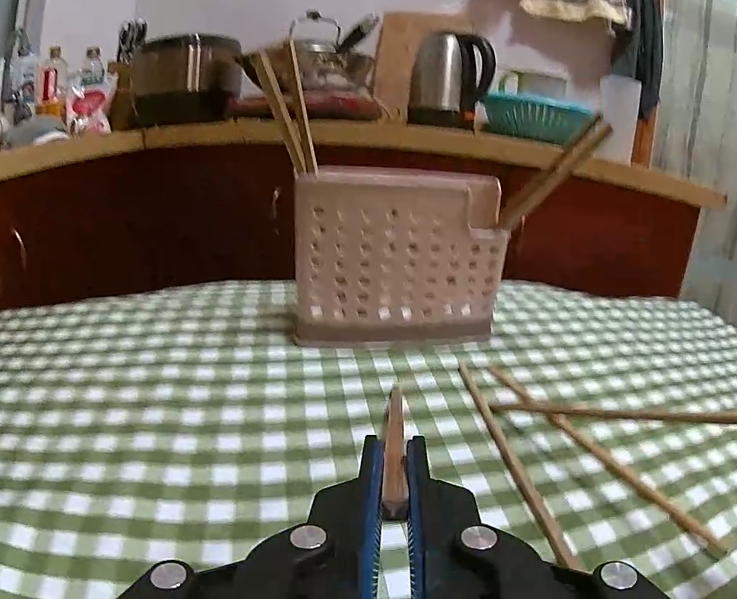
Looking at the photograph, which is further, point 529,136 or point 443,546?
point 529,136

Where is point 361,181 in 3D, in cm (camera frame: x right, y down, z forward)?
(-0.5, -8.9, 33.0)

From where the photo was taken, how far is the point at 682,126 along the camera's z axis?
1.23m

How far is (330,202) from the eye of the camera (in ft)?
1.10

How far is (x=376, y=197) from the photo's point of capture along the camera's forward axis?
1.105 feet

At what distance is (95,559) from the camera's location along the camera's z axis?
0.535 feet

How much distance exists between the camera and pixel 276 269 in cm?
85.7

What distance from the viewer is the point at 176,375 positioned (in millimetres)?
329

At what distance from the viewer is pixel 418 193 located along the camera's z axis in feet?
1.11

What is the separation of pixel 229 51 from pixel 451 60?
0.54 meters

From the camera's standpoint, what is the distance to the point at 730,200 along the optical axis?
1.26 metres

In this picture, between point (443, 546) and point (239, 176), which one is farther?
point (239, 176)

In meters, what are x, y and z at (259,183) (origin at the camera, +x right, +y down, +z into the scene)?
(-0.203, -0.218, 0.800)

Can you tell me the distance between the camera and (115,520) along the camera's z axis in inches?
7.45

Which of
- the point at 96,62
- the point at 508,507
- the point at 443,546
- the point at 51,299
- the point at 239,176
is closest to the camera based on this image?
the point at 443,546

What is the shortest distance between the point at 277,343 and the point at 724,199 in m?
0.77

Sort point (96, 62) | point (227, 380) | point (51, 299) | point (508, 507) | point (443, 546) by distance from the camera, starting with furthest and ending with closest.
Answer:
point (96, 62), point (51, 299), point (227, 380), point (508, 507), point (443, 546)

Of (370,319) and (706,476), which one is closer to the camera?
(706,476)

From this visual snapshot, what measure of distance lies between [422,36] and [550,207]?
733 millimetres

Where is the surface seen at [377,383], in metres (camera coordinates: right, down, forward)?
(0.006, 0.064, 0.337)

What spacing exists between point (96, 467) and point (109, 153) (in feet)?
2.31

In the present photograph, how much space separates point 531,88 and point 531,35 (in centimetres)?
27.3

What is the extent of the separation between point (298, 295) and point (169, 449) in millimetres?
168
